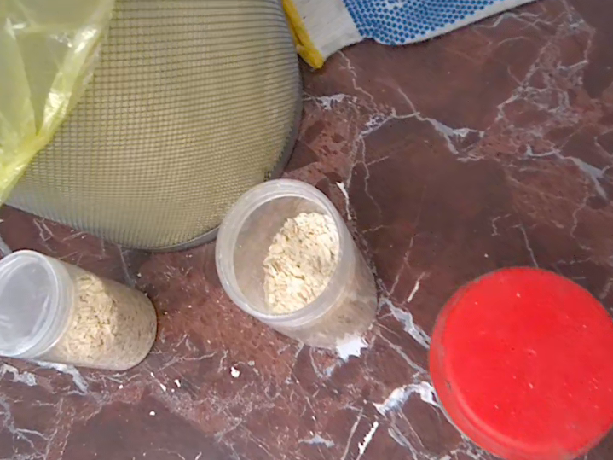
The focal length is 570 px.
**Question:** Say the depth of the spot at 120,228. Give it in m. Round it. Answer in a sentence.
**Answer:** That's 0.36 meters.

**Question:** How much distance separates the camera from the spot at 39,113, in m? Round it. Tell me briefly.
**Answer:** Around 0.20 meters.

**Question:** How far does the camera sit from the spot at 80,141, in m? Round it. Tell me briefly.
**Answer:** 0.26 meters.

